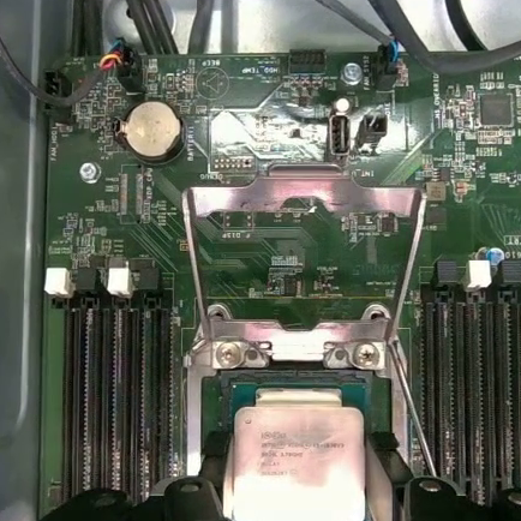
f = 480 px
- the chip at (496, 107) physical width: 0.012 m
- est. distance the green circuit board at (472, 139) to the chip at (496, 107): 0.015 m
